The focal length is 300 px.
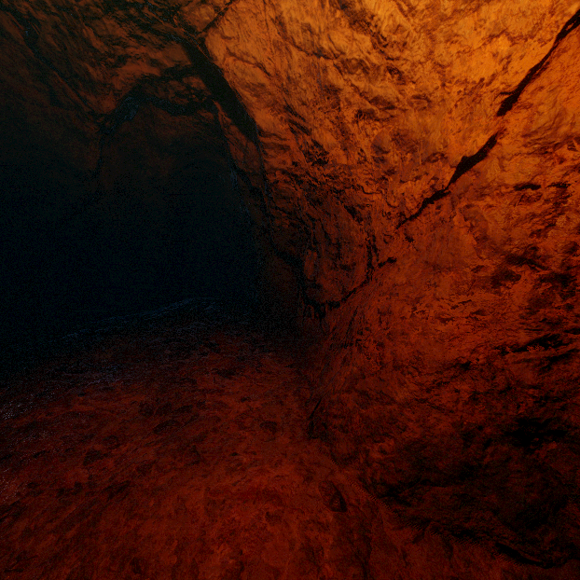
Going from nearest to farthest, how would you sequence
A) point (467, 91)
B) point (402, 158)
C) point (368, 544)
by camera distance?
point (368, 544), point (467, 91), point (402, 158)

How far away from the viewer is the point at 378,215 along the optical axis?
296cm

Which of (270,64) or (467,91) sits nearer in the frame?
(467,91)

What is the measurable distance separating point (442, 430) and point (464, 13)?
101 inches

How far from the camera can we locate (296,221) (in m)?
4.41

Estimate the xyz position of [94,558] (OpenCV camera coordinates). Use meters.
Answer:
(-0.87, 1.20, 1.32)

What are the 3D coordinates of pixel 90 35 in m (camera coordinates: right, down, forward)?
(-2.38, -3.04, 3.57)

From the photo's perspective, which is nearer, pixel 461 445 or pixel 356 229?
pixel 461 445

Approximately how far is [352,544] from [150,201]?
5645 mm

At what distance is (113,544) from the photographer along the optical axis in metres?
1.37

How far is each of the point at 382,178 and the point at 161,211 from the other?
419 centimetres

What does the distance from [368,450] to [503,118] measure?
2046 mm

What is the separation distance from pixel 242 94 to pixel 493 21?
277 cm

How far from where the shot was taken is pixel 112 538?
141 cm

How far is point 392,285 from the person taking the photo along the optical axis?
239 centimetres

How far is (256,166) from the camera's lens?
4.70 meters

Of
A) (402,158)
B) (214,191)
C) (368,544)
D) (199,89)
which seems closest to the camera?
(368,544)

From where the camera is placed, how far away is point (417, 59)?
2271 millimetres

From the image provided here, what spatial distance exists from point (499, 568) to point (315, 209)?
11.5 feet

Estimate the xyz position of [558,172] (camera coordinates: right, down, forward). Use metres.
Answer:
(1.34, -0.59, 1.50)

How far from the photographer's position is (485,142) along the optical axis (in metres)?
1.81

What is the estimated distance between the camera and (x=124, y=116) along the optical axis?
470cm

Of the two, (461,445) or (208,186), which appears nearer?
(461,445)
